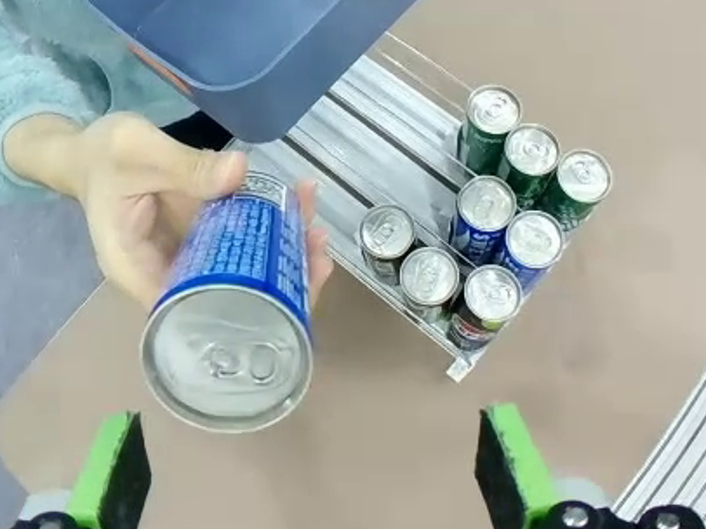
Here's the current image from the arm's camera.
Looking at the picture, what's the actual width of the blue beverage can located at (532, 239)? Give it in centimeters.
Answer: About 6.0 centimetres, judging by the image.
